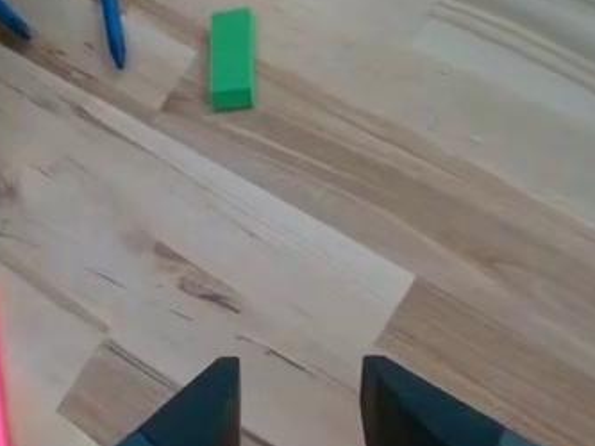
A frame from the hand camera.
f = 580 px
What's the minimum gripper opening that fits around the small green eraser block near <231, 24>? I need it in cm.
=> approx. 2.1 cm
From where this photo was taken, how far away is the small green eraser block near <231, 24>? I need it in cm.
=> approx. 27.4 cm
